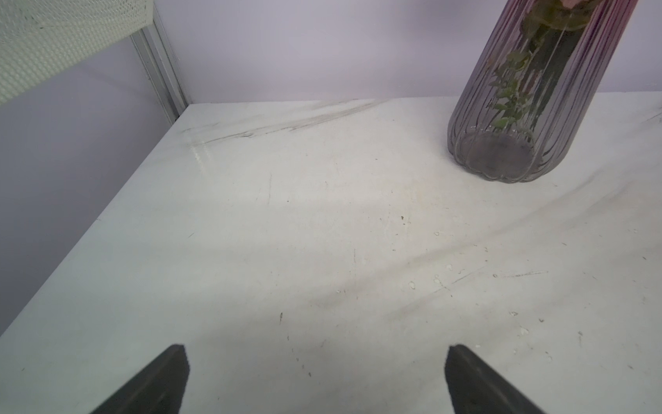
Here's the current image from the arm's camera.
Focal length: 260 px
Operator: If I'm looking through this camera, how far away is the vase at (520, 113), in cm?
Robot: 22.4 centimeters.
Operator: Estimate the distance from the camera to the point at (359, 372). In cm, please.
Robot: 15.8 centimeters.
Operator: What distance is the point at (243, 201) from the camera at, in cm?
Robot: 26.1 centimeters.
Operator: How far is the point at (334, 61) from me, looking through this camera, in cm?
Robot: 39.0 centimeters.
